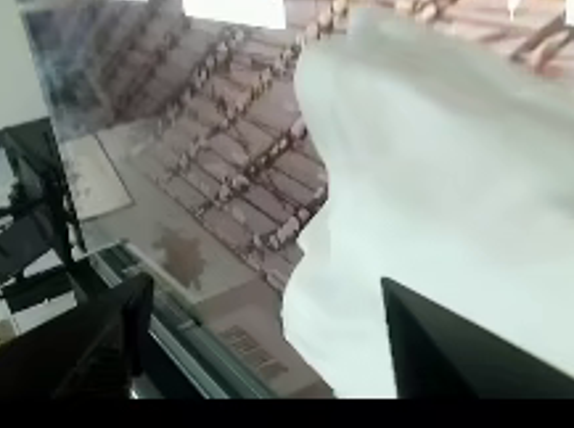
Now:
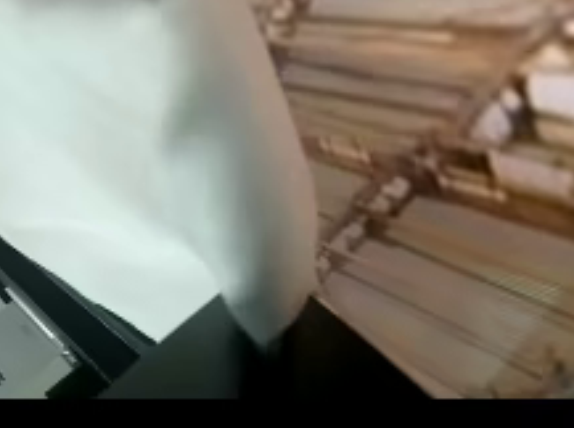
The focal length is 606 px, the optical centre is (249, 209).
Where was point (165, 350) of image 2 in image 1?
on the gripper
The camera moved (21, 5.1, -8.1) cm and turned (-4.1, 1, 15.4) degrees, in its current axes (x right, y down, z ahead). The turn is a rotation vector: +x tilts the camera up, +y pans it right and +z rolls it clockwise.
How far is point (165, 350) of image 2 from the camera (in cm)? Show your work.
In image 1: it moves with the camera, so can't triangulate
Depth ≈ 11.7 cm
